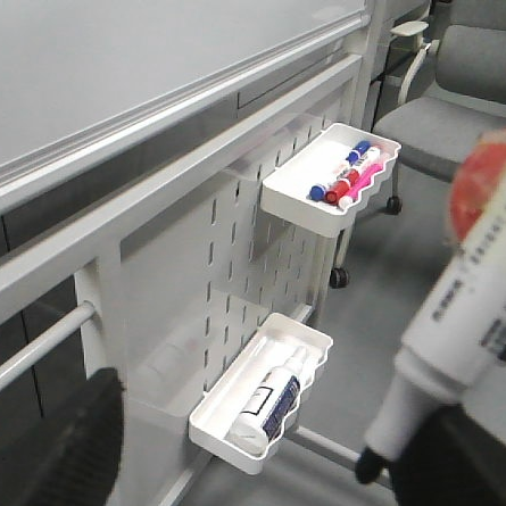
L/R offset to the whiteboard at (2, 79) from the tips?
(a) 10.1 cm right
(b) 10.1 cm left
(b) 10.1 cm left
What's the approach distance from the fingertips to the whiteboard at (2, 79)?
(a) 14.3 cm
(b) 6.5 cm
(a) 14.3 cm
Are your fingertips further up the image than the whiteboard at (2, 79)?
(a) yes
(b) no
(b) no
